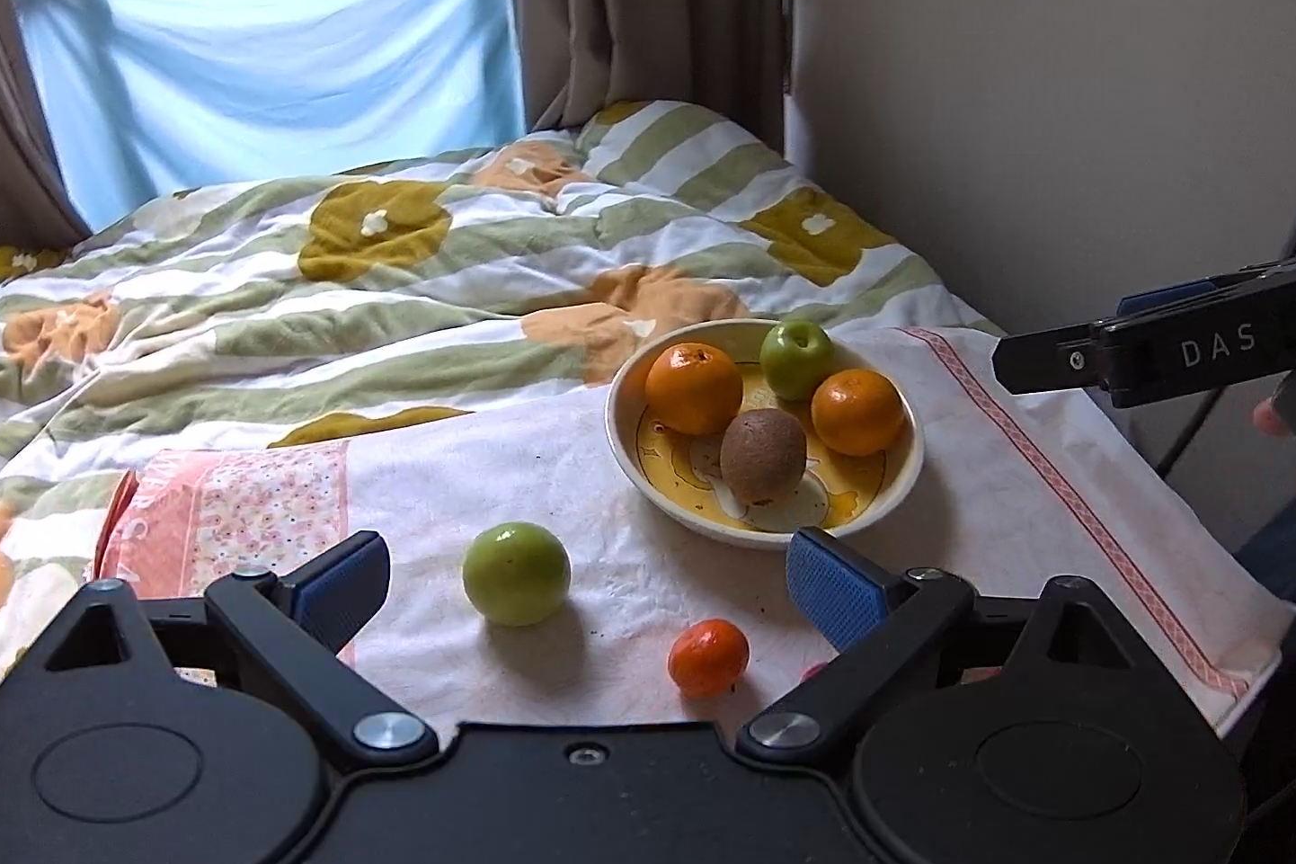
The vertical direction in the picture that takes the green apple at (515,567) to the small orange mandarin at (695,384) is up.
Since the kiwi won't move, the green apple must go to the right in the image to meet it.
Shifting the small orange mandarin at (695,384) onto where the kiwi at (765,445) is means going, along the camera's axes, 34 millimeters to the right, 34 millimeters down and 39 millimeters back.
